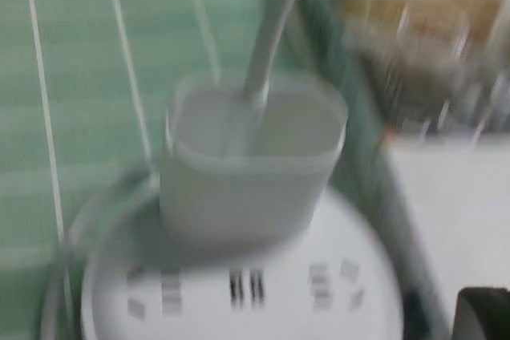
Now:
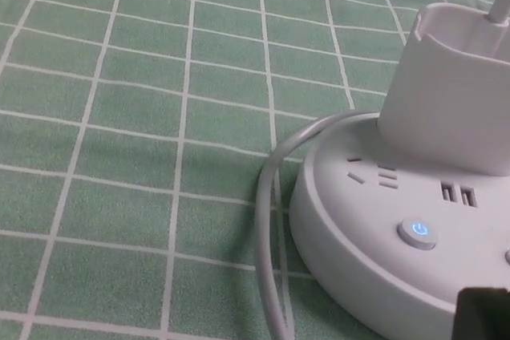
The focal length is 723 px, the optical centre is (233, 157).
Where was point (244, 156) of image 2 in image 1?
[26, 271]
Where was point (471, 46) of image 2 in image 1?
[230, 138]
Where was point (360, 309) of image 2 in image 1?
out of view
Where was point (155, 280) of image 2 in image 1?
out of view
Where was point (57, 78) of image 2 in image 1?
out of view
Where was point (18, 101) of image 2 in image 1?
out of view
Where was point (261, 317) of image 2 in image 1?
out of view
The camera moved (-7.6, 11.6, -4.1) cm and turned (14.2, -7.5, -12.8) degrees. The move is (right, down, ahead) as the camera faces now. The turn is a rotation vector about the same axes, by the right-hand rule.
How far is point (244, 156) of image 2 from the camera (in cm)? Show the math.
In image 1: (26, 271)
Lens distortion: small
Corrected for the turn = (26, 271) rotated by (-14.2, 7.5, 12.8) degrees = (74, 416)
Parallax in y = 416 − 156 = 260 px
Pixels from centre = 416 − 157 = 259 px
Depth = (focal length × move down − pixels from centre × move ahead) ÷ parallax = (723 × 11.6 − 259 × (-4.1)) ÷ 260 = (8386.8 − (-1061.9)) ÷ 260 = 9448.7 ÷ 260 = 36.3 cm
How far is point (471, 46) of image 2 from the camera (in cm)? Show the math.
In image 1: (230, 138)
Lens distortion: small
Corrected for the turn = (230, 138) rotated by (-14.2, 7.5, 12.8) degrees = (310, 330)
Parallax in y = 330 − 46 = 284 px
Pixels from centre = 330 − 157 = 173 px
Depth = (focal length × move down − pixels from centre × move ahead) ÷ parallax = (723 × 11.6 − 173 × (-4.1)) ÷ 284 = (8386.8 − (-709.3)) ÷ 284 = 9096.1 ÷ 284 = 32.0 cm
